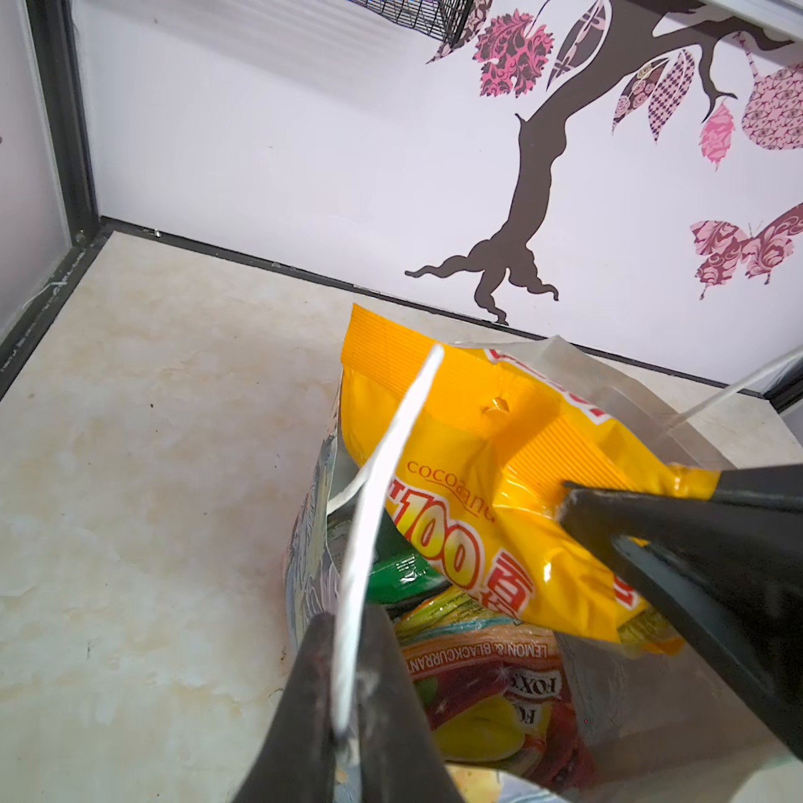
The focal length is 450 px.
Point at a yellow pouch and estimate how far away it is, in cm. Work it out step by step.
Location: (460, 445)
Endpoints: (477, 599), (548, 383)
Apparent size = sqrt((548 - 477)^2 + (599 - 383)^2) = 227 px
Actual size: about 7.9 cm
Depth = focal length * actual size / apparent size = 450 * 7.9 / 227 = 15.7 cm
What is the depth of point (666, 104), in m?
0.532
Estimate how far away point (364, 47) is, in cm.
49.5
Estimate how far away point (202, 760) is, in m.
0.302
